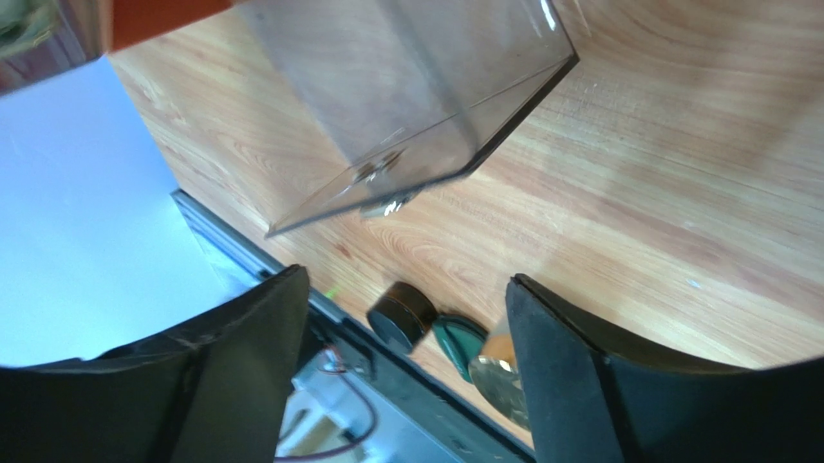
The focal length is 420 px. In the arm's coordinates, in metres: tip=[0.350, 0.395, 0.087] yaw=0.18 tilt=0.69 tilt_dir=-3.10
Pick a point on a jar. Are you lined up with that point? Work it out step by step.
Jar: pixel (499, 381)
Going straight down, the gripper lands at: (501, 183)
Gap right in the picture ≈ 0.037 m
Gap up in the picture ≈ -0.081 m
Picture right, in the arm's axes = (cos(yaw), sin(yaw)) = (cos(0.18), sin(0.18)) = (0.984, 0.179)
Picture up, in the arm's axes = (-sin(yaw), cos(yaw)) = (-0.179, 0.984)
Move = gap right · picture right + gap up · picture up = 0.037 · (0.984, 0.179) + (-0.081) · (-0.179, 0.984) = (0.051, -0.073) m
Goal = tip + move = (0.350, 0.395) + (0.051, -0.073) = (0.401, 0.322) m
Length of the move = √(0.051² + (-0.073)²) = 0.089 m
Lined up (within 0.02 m)? 0.089 ≥ 0.02, so no
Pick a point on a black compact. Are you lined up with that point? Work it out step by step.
Black compact: pixel (402, 314)
Going straight down, the gripper lands at: (501, 183)
Gap right in the picture ≈ -0.047 m
Gap up in the picture ≈ -0.131 m
Picture right, in the arm's axes = (cos(yaw), sin(yaw)) = (cos(0.18), sin(0.18)) = (0.984, 0.179)
Picture up, in the arm's axes = (-sin(yaw), cos(yaw)) = (-0.179, 0.984)
Move = gap right · picture right + gap up · picture up = -0.047 · (0.984, 0.179) + (-0.131) · (-0.179, 0.984) = (-0.023, -0.137) m
Goal = tip + move = (0.350, 0.395) + (-0.023, -0.137) = (0.327, 0.258) m
Length of the move = √((-0.023)² + (-0.137)²) = 0.139 m
Lined up (within 0.02 m)? 0.139 ≥ 0.02, so no
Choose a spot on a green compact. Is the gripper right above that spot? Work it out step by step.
Green compact: pixel (459, 343)
Going straight down, the gripper lands at: (501, 183)
Gap right in the picture ≈ -0.006 m
Gap up in the picture ≈ -0.137 m
Picture right, in the arm's axes = (cos(yaw), sin(yaw)) = (cos(0.18), sin(0.18)) = (0.984, 0.179)
Picture up, in the arm's axes = (-sin(yaw), cos(yaw)) = (-0.179, 0.984)
Move = gap right · picture right + gap up · picture up = -0.006 · (0.984, 0.179) + (-0.137) · (-0.179, 0.984) = (0.019, -0.136) m
Goal = tip + move = (0.350, 0.395) + (0.019, -0.136) = (0.369, 0.259) m
Length of the move = √(0.019² + (-0.136)²) = 0.137 m
Lined up (within 0.02 m)? 0.137 ≥ 0.02, so no
